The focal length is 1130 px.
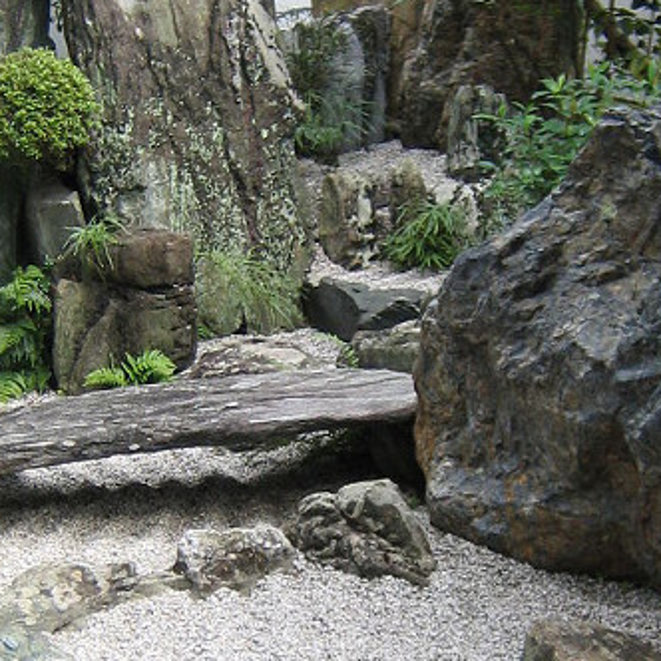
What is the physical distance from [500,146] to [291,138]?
1475 millimetres

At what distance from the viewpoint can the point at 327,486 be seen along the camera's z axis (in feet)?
15.7

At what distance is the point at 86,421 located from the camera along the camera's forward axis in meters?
4.83

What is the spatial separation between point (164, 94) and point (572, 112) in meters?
3.15

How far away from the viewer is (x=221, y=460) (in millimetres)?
5176

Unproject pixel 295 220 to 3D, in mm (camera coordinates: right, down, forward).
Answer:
(-244, -772, 7930)

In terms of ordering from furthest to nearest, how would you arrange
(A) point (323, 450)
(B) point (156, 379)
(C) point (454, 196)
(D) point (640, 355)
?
(C) point (454, 196)
(B) point (156, 379)
(A) point (323, 450)
(D) point (640, 355)

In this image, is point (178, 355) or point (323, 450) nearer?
point (323, 450)

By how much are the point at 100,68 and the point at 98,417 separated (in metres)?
3.44

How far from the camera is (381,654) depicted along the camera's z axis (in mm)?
3443

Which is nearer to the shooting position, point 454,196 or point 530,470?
point 530,470

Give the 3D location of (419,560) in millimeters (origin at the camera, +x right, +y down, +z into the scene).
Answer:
(305, 791, 3871)

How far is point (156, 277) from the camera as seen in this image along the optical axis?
6.62 m

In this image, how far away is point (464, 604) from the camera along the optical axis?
12.1 ft

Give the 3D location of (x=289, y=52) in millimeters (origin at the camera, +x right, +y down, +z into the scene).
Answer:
(-331, -2252, 9222)

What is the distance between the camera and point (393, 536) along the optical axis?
3.93m

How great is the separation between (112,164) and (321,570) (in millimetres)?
4205

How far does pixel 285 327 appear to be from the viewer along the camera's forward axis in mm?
7443

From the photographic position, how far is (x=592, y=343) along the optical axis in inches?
142

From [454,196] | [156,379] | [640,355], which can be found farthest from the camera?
[454,196]

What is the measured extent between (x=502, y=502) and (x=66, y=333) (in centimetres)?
365

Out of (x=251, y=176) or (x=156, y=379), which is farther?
(x=251, y=176)

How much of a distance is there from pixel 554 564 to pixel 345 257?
14.3 feet
